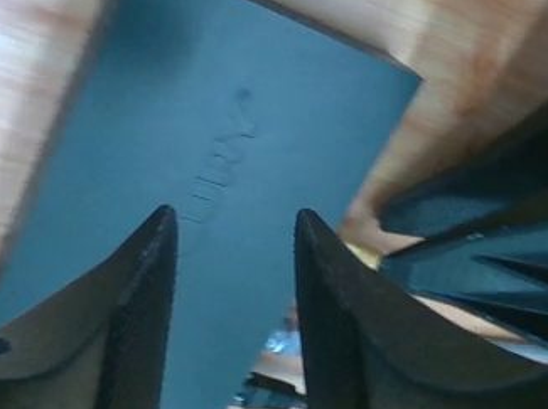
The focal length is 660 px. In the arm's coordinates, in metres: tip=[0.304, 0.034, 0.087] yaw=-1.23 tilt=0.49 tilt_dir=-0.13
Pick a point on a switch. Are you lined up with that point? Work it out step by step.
Switch: pixel (211, 147)
Spot straight below the gripper: (193, 130)
Error right in the image ≈ 0.005 m
Error up in the image ≈ -0.006 m
Image right, in the arm's axes = (cos(yaw), sin(yaw)) = (cos(-1.23), sin(-1.23)) = (0.334, -0.942)
Image up, in the arm's axes = (-sin(yaw), cos(yaw)) = (0.942, 0.334)
Move = error right × image right + error up × image up = 0.005 × (0.334, -0.942) + (-0.006) × (0.942, 0.334) = (-0.004, -0.007) m
New position = tip + move = (0.304, 0.034) + (-0.004, -0.007) = (0.300, 0.027) m
Distance to move = √((-0.004)² + (-0.007)²) = 0.008 m
Lined up (within 0.02 m)? 0.008 < 0.02, so yes
